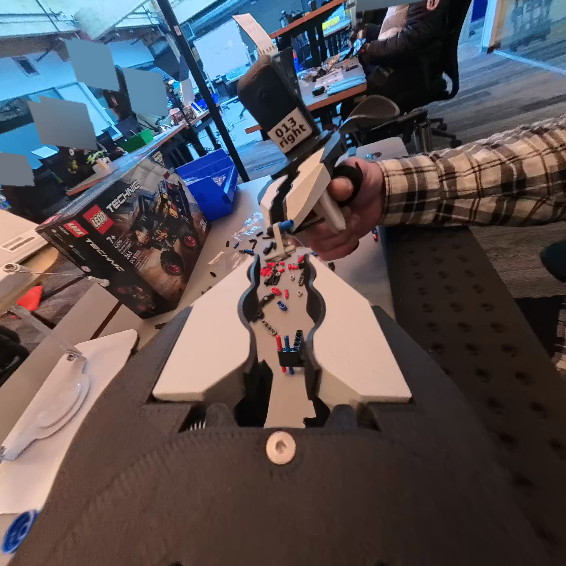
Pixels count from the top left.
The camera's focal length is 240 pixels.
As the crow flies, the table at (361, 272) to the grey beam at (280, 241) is 200 mm.
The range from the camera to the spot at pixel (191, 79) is 3032 mm.
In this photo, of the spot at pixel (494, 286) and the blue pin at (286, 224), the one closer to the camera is the blue pin at (286, 224).
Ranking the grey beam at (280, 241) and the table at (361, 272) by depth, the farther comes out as the table.
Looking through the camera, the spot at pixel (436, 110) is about 2294 mm away.
